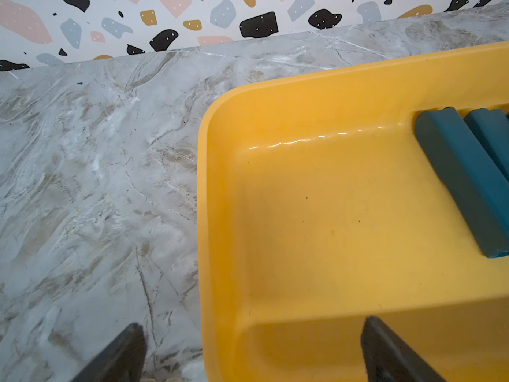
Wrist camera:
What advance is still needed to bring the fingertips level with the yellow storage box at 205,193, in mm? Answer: 100 mm more.
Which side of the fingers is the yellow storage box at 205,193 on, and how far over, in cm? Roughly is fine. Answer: About 3 cm left.
